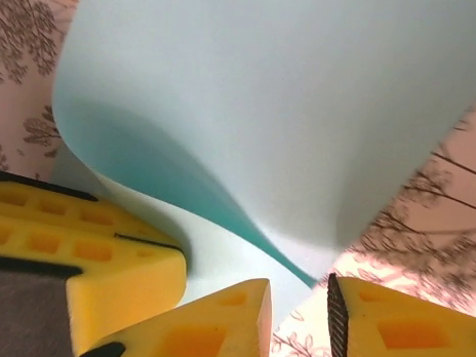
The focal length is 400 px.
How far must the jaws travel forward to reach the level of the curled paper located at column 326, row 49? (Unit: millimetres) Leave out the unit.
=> 22
